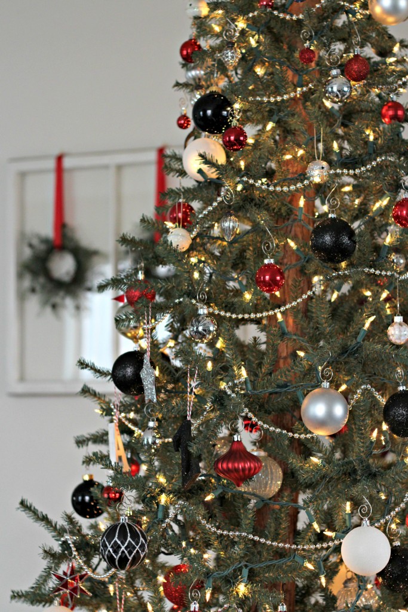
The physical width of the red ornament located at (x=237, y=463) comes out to 0.07 m.
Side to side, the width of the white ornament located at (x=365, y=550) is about 0.07 m.
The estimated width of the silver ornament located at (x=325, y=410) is 0.07 m.
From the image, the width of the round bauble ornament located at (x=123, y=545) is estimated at 0.07 m.
